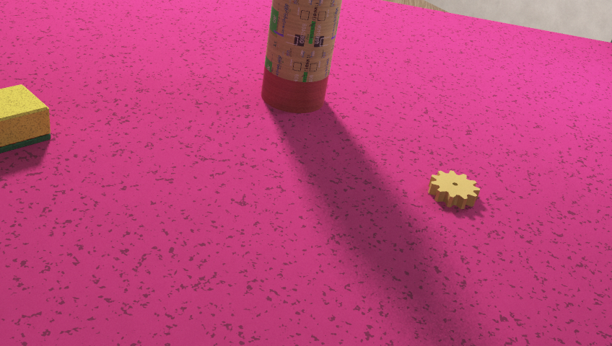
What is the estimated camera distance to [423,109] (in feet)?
2.794

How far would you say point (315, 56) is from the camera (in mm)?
761

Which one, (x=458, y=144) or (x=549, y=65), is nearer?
(x=458, y=144)

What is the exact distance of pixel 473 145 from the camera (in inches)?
31.22

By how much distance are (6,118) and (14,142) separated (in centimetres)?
2.7

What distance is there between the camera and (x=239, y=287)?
54.3 centimetres

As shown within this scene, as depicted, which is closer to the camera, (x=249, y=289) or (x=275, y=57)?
(x=249, y=289)

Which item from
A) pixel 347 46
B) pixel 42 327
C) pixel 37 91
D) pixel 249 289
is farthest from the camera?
pixel 347 46

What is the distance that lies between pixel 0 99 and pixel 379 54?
517mm

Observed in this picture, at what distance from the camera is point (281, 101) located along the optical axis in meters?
0.791

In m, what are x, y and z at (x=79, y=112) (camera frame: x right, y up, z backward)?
(-0.238, 0.063, -0.728)

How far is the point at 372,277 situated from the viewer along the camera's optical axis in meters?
0.575

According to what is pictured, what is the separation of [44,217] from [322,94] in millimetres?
353

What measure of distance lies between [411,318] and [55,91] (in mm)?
464

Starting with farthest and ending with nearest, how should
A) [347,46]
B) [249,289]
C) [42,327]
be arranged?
[347,46], [249,289], [42,327]

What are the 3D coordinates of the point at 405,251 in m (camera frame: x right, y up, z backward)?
(0.088, -0.070, -0.611)

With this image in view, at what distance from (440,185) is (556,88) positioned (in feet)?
1.238

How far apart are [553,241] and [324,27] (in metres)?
0.321

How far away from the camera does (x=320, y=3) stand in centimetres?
72.7

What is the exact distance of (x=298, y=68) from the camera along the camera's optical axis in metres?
0.765

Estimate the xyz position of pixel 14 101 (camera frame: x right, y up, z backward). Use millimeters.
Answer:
(-277, 68, -658)

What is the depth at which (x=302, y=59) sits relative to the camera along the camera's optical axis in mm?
759

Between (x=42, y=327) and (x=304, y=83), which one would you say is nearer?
(x=42, y=327)
